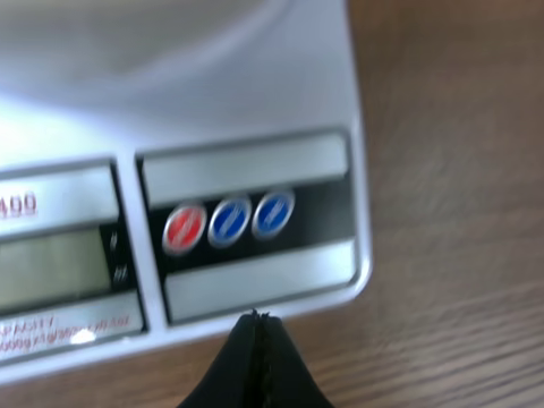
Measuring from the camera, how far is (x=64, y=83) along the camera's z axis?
9.9 centimetres

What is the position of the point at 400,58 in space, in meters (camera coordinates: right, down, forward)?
(0.052, -0.059, 0.149)

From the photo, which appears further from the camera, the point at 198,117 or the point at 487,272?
the point at 487,272

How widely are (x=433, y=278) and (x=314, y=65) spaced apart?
0.331 feet

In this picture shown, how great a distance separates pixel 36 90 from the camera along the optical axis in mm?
97

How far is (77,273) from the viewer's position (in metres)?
0.107

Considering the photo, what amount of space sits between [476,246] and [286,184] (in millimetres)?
97

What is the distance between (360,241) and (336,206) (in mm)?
16

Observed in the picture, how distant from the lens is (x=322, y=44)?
117mm

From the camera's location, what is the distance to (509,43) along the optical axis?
0.161 m

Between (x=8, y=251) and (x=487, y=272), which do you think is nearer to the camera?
(x=8, y=251)

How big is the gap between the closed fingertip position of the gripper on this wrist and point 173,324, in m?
0.036

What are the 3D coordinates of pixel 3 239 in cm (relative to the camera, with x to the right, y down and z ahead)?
(-7.5, 1.0, 10.0)

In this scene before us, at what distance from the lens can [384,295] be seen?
0.495 feet

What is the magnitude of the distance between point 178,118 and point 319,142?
0.045m

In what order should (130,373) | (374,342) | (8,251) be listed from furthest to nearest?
1. (374,342)
2. (130,373)
3. (8,251)

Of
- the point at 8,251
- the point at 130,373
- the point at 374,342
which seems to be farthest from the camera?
the point at 374,342

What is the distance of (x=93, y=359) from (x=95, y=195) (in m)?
0.052

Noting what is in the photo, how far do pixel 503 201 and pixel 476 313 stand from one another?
0.051 meters

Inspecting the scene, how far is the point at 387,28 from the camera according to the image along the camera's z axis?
0.482 feet

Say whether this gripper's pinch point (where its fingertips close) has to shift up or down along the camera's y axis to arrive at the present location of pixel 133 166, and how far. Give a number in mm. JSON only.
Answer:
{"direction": "up", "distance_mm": 45}

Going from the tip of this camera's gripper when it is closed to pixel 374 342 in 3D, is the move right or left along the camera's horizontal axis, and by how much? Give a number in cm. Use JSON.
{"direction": "right", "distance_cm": 4.5}

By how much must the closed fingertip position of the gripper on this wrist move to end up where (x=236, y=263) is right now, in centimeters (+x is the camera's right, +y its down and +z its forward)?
(-0.9, -1.5, 2.4)

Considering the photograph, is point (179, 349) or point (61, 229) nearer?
point (61, 229)

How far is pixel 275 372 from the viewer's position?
0.217 feet

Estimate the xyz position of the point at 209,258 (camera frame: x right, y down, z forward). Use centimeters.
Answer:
(-2.0, 1.7, 11.7)

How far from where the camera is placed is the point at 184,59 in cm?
10.6
